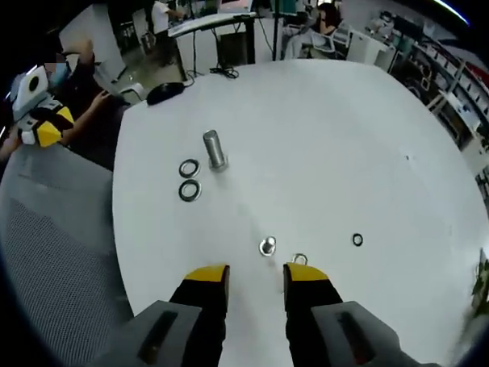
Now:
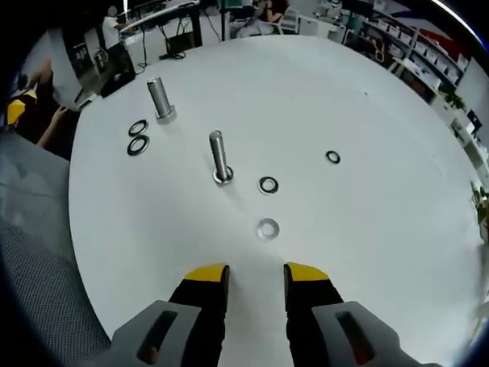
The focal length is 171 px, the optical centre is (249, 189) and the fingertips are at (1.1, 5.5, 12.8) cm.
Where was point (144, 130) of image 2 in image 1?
[196, 173]
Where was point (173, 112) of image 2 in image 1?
[226, 162]
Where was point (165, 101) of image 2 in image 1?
[220, 154]
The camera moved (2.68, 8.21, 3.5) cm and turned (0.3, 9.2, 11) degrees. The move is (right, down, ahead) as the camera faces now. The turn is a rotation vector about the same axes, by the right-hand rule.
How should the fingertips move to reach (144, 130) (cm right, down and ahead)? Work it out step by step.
Same point in image 1: (196, 173)
Lens distortion: too large to triangulate
Depth by eye: about 20.2 cm
Right of the camera: about -15.0 cm
Down from the camera: about -8.5 cm
From the fingertips = (right, down, depth) - fingertips = (-15.0, -8.5, 20.2) - (1.1, 5.5, 12.8) = (-16.1, -14.0, 7.4) cm
Would the fingertips close on that exact spot? no
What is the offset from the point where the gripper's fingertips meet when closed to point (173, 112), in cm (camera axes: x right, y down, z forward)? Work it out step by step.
Same point in image 1: (226, 162)
Lens distortion: too large to triangulate
Depth by eye: about 20.6 cm
Right of the camera: about -10.6 cm
Down from the camera: about -10.8 cm
From the fingertips = (right, down, depth) - fingertips = (-10.6, -10.8, 20.6) - (1.1, 5.5, 12.8) = (-11.7, -16.3, 7.8) cm
Would the fingertips close on that exact spot? no
